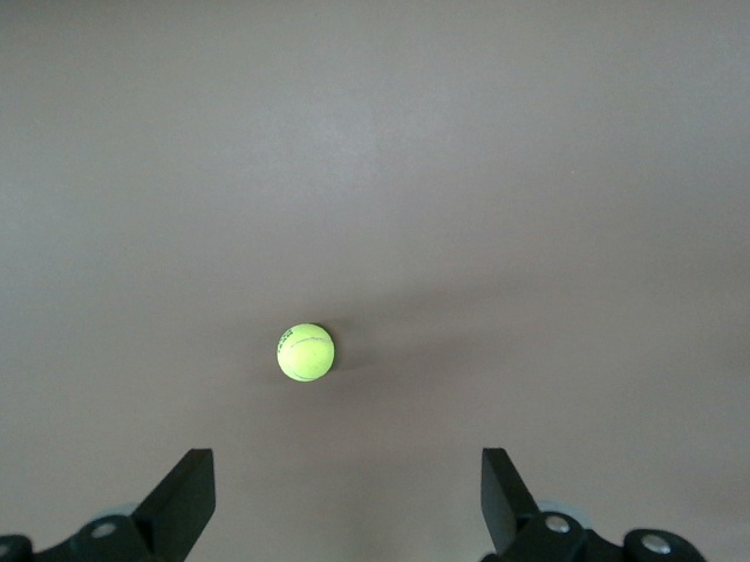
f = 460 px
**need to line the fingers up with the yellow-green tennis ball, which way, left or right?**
left

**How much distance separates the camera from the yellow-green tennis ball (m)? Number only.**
0.501

